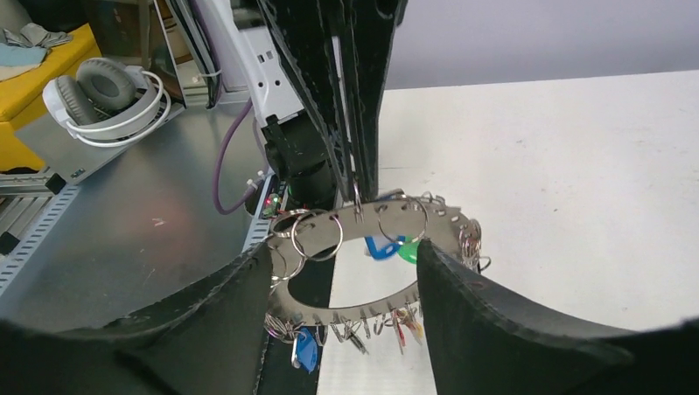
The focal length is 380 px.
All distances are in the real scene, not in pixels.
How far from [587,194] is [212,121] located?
0.627 m

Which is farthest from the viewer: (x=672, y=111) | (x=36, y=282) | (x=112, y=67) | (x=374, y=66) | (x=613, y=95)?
(x=112, y=67)

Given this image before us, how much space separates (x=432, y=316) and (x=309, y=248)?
0.067 meters

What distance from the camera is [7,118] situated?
1765 mm

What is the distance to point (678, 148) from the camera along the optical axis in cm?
51.2

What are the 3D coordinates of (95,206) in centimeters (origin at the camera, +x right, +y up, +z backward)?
(-40.7, -1.5, -59.8)

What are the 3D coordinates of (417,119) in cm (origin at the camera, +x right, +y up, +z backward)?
(11.3, 13.0, -63.1)

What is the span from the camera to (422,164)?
557 mm

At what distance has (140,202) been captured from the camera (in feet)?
1.934

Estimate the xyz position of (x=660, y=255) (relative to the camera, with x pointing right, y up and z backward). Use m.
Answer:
(0.341, -0.064, -0.412)

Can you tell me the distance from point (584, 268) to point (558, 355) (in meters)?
0.436

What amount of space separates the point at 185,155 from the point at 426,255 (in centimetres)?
61.9

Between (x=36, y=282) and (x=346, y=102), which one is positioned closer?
(x=346, y=102)

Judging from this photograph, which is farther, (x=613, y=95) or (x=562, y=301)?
(x=613, y=95)

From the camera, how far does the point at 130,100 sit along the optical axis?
73.6 cm

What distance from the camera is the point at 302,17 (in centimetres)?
11.9

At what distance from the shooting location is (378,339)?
0.392 metres

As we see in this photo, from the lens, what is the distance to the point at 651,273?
399 mm

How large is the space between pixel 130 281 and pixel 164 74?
1.445 ft

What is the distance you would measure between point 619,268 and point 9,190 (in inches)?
35.90

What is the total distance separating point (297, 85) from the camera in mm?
140

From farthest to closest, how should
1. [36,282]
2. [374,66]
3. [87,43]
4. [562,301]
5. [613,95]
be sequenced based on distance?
[87,43], [613,95], [36,282], [562,301], [374,66]

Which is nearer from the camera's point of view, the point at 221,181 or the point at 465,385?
the point at 465,385
